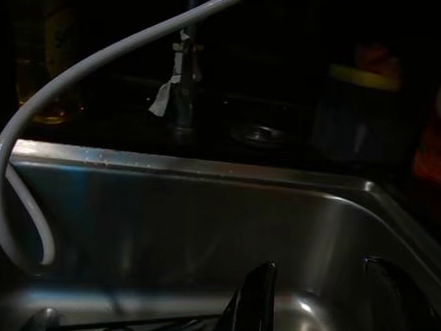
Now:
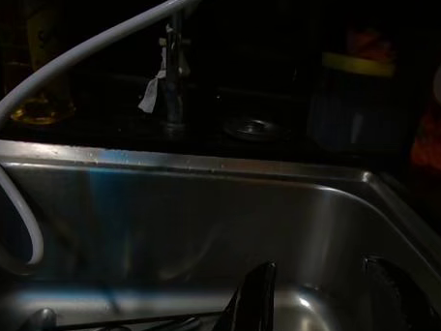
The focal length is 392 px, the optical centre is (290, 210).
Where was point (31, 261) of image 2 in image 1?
[43, 262]
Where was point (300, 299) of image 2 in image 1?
[301, 303]
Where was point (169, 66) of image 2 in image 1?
[184, 72]
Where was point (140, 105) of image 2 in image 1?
[151, 109]
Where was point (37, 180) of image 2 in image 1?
[46, 180]
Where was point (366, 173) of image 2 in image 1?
[368, 183]
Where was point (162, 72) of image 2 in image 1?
[176, 77]
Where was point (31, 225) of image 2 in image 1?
[42, 226]
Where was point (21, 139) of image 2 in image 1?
[31, 138]
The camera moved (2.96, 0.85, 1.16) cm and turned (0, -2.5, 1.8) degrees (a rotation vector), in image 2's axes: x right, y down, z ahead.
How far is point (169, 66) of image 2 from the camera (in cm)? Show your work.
In image 1: (184, 72)
Lens distortion: small
With the camera's turn undone = (184, 72) rotated by (0, 2.5, -1.8) degrees = (198, 77)
Disparity in x = 198 − 169 = 29 px
Pixels from centre = 198 − 290 = -92 px
Depth = (focal length × move right − pixels from centre × move ahead) / disparity = (392 × 2.96 − (-92) × 1.16) / 29 = (1160.32 − (-106.72)) / 29 = 1267.04 / 29 = 43.7 cm
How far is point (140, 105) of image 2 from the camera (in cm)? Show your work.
In image 1: (151, 109)
Lens distortion: small
With the camera's turn undone = (151, 109) rotated by (0, 2.5, -1.8) degrees = (167, 115)
Disparity in x = 167 − 140 = 27 px
Pixels from centre = 167 − 290 = -123 px
Depth = (focal length × move right − pixels from centre × move ahead) / disparity = (392 × 2.96 − (-123) × 1.16) / 27 = (1160.32 − (-142.68)) / 27 = 1303 / 27 = 48.3 cm
